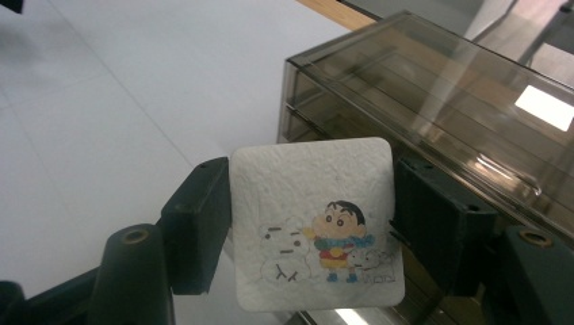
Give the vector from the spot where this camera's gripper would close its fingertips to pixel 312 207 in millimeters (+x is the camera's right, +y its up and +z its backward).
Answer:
(-1, -7, 25)

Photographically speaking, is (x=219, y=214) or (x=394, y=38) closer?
(x=219, y=214)

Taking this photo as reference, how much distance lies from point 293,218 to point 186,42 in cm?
34.8

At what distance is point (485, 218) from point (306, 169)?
4.7cm

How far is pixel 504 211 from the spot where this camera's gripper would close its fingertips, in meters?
0.085

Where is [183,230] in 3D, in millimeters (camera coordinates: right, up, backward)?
(-23, -15, -65)

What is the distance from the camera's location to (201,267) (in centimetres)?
6.7

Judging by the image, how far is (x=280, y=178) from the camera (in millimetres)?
90

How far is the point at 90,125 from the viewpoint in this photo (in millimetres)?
270

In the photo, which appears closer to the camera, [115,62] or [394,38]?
[394,38]

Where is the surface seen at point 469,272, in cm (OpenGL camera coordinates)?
(4.1, -2.5, -6.5)

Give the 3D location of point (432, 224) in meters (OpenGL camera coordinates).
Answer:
(0.036, -0.015, -0.072)

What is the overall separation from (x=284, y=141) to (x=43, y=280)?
0.184m

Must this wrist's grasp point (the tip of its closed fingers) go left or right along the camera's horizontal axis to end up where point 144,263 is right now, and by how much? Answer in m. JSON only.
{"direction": "left", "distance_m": 0.036}

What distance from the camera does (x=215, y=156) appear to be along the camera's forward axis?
0.260 meters

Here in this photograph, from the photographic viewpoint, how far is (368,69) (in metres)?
0.185

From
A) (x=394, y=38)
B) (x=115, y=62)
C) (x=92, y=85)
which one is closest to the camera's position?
(x=394, y=38)

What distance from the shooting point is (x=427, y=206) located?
7.4 cm

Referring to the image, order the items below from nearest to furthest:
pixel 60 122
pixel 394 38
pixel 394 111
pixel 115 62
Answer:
pixel 394 111 → pixel 394 38 → pixel 60 122 → pixel 115 62

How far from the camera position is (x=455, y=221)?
2.54 inches

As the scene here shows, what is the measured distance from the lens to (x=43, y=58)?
321 mm

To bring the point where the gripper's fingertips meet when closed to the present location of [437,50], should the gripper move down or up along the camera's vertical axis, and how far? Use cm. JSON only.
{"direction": "up", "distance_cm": 8.6}

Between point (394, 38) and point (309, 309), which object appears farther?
point (394, 38)

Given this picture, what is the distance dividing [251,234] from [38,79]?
0.342m

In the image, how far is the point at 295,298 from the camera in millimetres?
85

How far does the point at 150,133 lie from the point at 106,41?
0.564 ft

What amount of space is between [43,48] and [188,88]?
0.180 m
